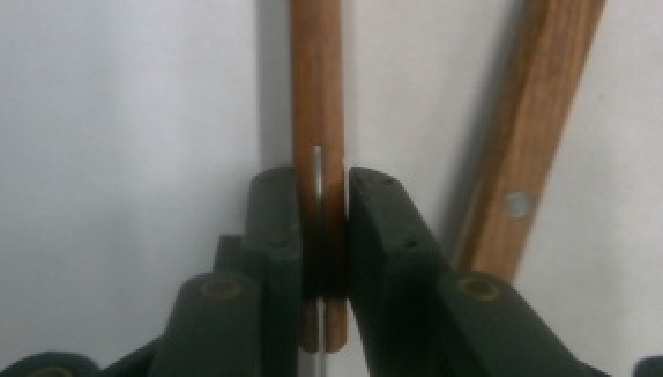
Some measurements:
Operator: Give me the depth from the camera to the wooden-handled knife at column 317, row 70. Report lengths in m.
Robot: 0.086m.
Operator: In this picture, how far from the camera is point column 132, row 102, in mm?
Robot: 101mm.
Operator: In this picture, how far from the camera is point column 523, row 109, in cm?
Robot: 11.4cm.
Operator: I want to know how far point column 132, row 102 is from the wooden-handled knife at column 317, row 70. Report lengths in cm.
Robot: 4.1cm.
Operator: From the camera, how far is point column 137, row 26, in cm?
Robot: 9.9cm.
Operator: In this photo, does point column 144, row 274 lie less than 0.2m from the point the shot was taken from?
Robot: Yes.
